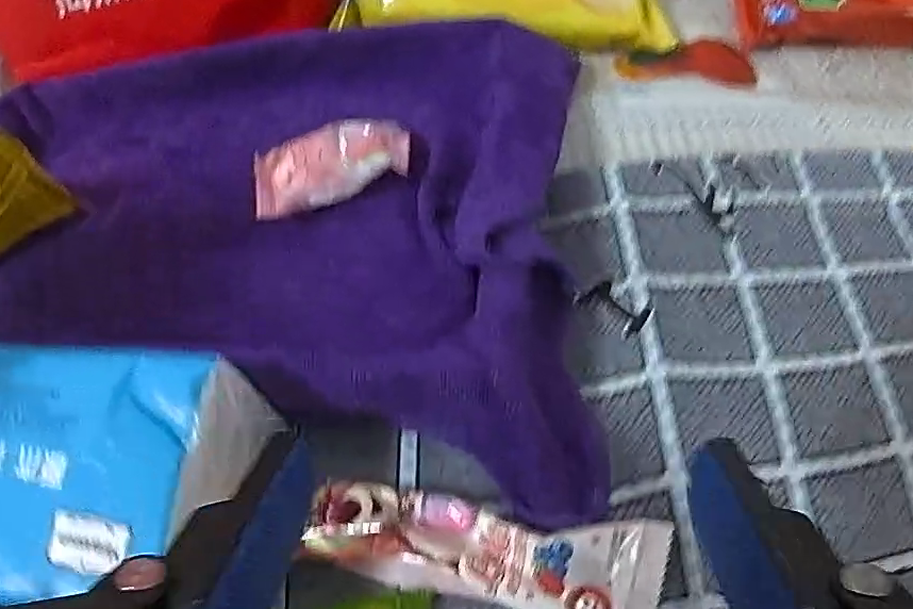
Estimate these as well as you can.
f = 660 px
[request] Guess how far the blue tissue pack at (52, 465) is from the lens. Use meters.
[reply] ~0.147 m
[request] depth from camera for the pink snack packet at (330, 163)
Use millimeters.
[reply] ~272 mm
